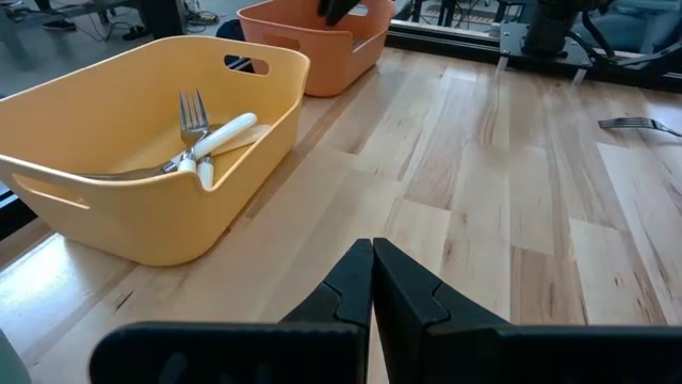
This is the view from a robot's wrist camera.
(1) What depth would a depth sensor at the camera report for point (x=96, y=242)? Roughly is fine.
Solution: 21 centimeters
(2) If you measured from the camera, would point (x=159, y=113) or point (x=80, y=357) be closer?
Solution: point (x=80, y=357)
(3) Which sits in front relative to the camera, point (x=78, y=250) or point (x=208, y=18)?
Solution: point (x=78, y=250)
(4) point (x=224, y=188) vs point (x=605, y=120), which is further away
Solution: point (x=605, y=120)
